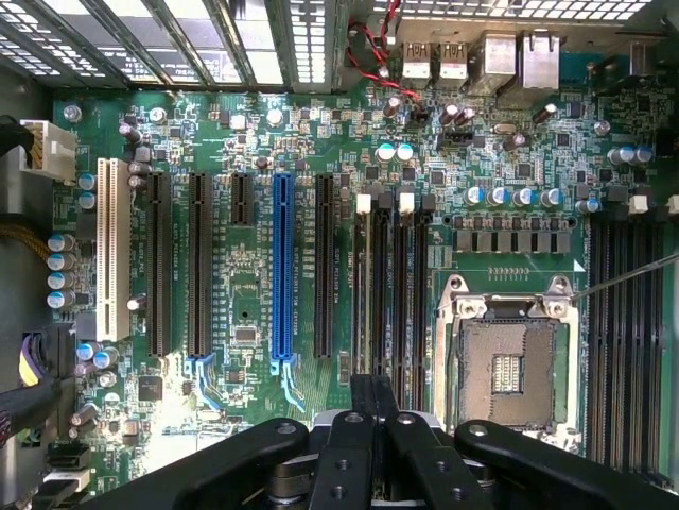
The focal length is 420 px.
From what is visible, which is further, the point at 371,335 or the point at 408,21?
the point at 371,335

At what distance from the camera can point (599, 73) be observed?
21.3cm

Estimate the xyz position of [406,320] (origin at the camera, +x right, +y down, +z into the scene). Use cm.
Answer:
(3.5, 3.1, 21.3)

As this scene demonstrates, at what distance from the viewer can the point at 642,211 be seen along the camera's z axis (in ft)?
0.66

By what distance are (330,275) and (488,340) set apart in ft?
0.29

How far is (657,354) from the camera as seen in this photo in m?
0.22

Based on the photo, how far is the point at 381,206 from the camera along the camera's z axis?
19.6 cm

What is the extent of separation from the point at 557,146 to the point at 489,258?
0.228 feet

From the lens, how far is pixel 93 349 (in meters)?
0.20

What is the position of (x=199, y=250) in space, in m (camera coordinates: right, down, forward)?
(-0.069, -0.005, 0.207)

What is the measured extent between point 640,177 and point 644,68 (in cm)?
5.5

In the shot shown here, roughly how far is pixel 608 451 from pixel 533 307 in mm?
87

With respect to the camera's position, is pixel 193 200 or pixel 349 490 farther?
pixel 193 200

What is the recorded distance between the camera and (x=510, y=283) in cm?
21.7

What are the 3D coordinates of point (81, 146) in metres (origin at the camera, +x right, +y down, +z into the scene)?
(-0.129, -0.057, 0.207)

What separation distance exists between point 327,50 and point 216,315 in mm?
133

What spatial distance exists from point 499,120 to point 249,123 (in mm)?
129

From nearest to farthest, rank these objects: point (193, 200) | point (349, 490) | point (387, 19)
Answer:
point (349, 490) < point (387, 19) < point (193, 200)

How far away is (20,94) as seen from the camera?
0.19 meters

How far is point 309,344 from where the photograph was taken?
21.3 centimetres

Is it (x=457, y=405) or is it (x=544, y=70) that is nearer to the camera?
(x=544, y=70)

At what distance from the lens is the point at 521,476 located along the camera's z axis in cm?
9.0

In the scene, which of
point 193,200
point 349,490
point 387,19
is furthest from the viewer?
point 193,200
